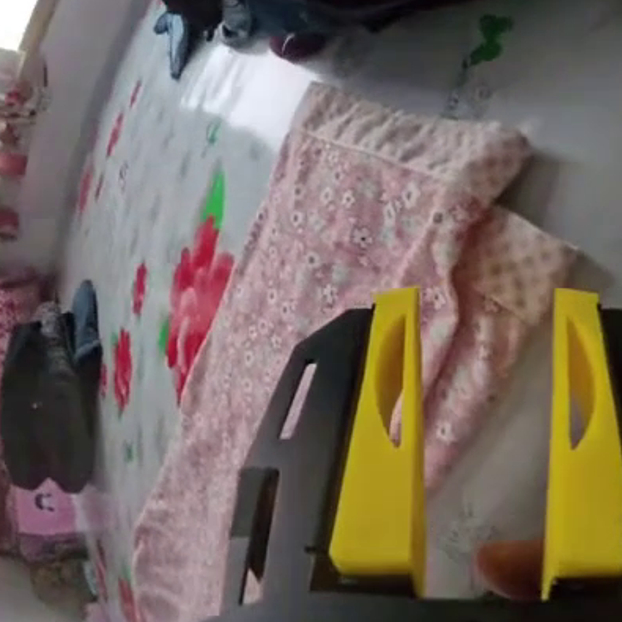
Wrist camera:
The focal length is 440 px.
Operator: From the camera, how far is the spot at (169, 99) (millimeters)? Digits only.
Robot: 866
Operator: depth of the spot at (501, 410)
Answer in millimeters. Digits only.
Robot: 222
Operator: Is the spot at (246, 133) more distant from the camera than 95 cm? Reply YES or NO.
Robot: NO
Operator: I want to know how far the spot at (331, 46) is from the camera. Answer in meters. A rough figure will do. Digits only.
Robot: 0.40
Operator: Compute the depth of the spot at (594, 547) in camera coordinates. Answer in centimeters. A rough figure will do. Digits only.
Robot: 5
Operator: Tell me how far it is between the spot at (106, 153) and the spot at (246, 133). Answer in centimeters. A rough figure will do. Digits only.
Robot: 107
